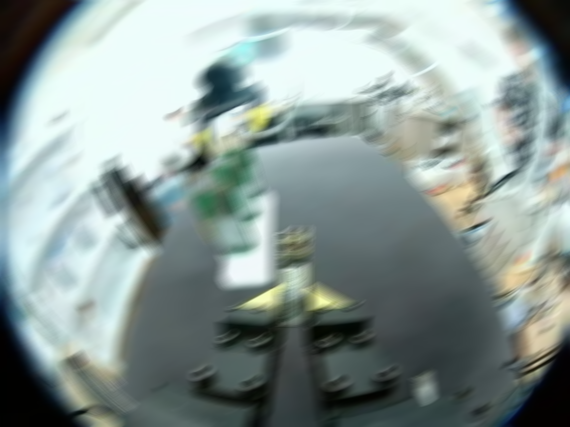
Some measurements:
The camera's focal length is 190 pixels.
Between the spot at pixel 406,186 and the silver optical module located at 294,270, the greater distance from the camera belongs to the spot at pixel 406,186.
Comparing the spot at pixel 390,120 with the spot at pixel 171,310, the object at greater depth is the spot at pixel 390,120.
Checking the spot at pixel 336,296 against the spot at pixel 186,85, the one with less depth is the spot at pixel 336,296.
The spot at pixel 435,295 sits twenty centimetres from the camera.
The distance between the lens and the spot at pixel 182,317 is twenty-four centimetres.
